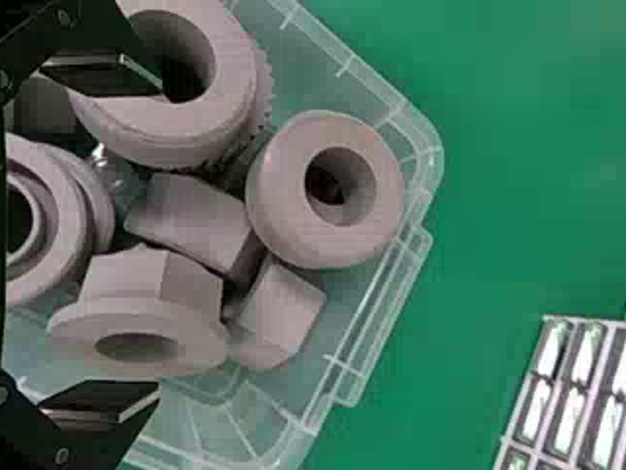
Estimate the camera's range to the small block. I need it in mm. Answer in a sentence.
The small block sits 301 mm from the camera.
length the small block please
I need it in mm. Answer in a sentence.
The real-world length of the small block comes to approximately 78 mm.
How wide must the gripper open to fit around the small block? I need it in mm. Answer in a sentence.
The small block is approximately 53 mm in width.
